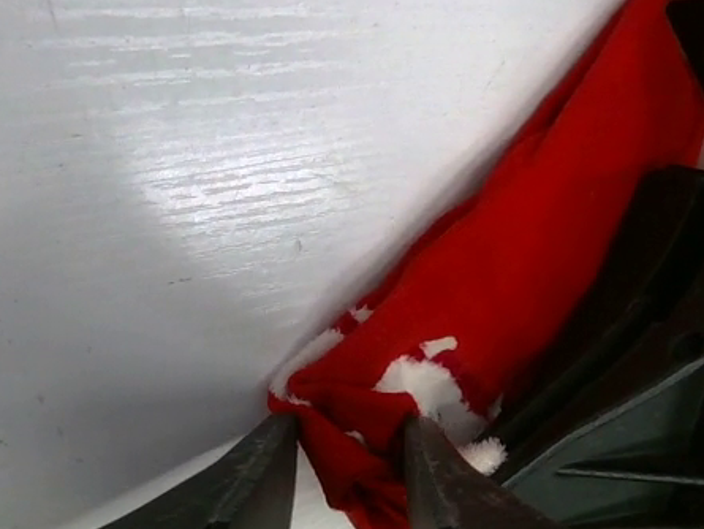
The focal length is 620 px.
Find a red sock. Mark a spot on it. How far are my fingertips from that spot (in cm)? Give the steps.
Where the fingertips would meet: pixel (348, 425), depth ≈ 14.9 cm
Red sock: pixel (480, 296), depth ≈ 17.0 cm
Forward = object depth - fingertip depth = 17.0 - 14.9 = 2.1 cm
Right of the fingertips ≈ 3.5 cm
Down from the fingertips ≈ -3.3 cm
Straight-line distance = √(forward² + right² + down²) = √(2.1² + 3.5² + (-3.3)²) = 5.2 cm
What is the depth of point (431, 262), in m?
0.153
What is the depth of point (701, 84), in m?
0.178
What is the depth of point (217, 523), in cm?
8.9
